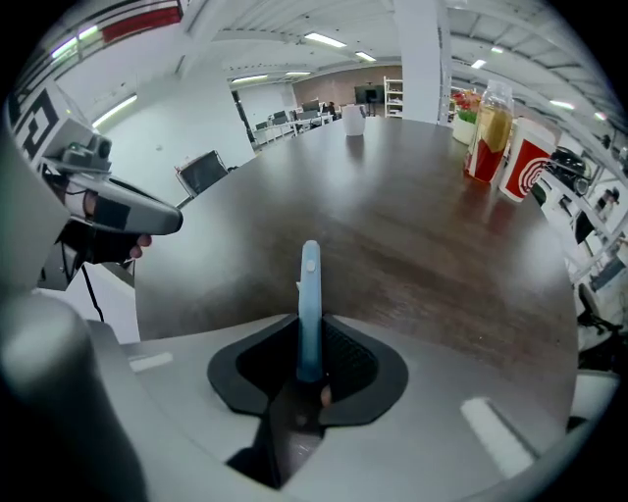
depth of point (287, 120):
380.0 centimetres
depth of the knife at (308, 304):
10.1 centimetres
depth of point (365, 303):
10.8 centimetres
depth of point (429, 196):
16.6 centimetres
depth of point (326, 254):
14.4 centimetres
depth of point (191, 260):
18.4 centimetres
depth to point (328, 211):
18.3 centimetres
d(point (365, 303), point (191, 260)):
23.5 centimetres
